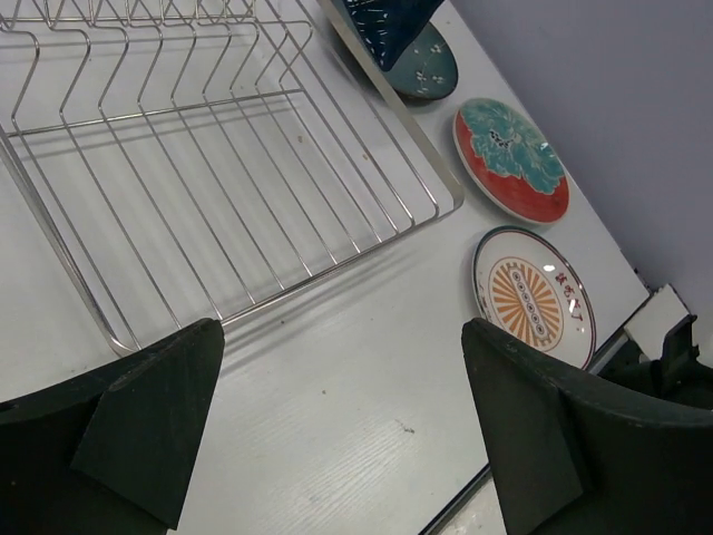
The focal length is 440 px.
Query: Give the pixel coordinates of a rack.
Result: 224,146
